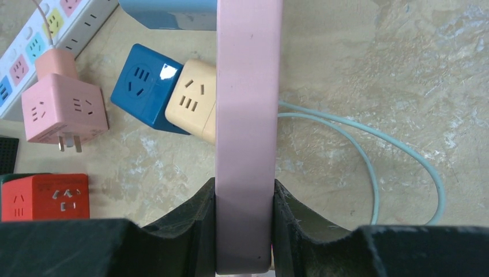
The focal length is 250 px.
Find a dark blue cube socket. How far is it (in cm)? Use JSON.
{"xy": [150, 74], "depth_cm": 21.1}
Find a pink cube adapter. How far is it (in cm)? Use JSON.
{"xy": [63, 111], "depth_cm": 26.0}
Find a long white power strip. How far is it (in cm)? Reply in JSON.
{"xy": [76, 17], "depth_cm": 30.4}
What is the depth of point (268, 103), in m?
0.108
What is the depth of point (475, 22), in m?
0.179
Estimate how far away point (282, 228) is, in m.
0.102
